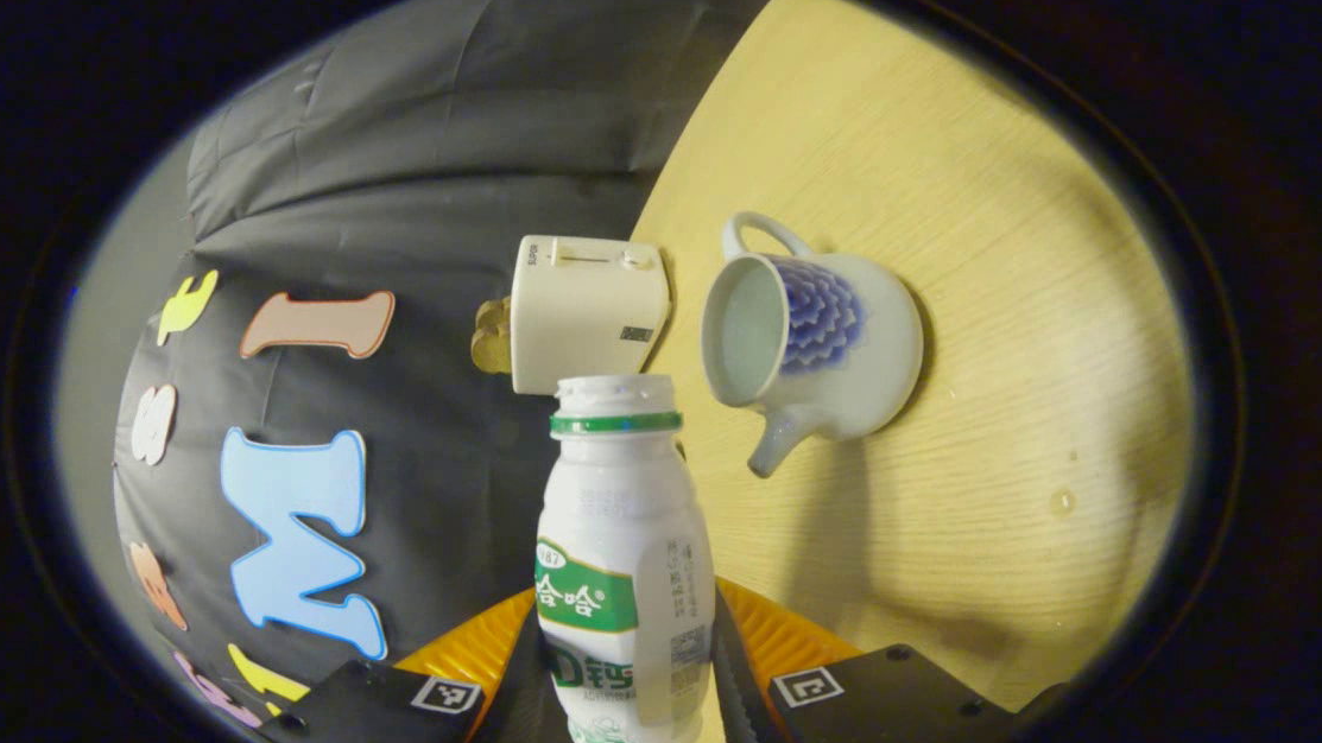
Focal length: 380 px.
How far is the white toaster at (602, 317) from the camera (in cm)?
39.7
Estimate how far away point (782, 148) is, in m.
0.191
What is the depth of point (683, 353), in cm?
38.7
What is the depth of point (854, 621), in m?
0.148
